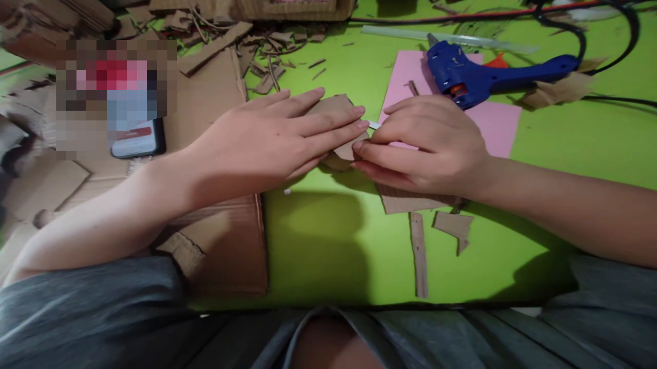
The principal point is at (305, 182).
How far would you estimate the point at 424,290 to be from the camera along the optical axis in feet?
0.58

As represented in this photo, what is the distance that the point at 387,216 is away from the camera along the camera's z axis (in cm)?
19.4

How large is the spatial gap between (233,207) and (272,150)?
0.483ft

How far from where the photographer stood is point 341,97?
15.4 centimetres

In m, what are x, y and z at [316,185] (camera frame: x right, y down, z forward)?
(0.014, 0.005, 0.209)

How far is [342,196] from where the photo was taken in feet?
0.67

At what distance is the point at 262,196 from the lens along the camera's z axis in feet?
0.70

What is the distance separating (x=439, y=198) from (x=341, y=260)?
0.15 metres

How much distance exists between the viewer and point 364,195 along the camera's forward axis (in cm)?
19.9

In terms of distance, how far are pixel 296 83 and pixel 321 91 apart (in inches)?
4.17

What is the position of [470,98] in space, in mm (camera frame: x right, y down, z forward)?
(177, -121, 173)

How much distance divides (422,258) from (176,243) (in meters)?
0.31

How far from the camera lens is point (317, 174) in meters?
0.21

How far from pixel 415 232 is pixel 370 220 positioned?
0.166 feet

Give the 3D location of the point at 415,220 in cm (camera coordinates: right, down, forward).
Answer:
(12.7, 5.8, 18.6)

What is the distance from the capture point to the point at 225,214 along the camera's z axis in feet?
0.70

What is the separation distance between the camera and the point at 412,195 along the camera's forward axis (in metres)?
0.19
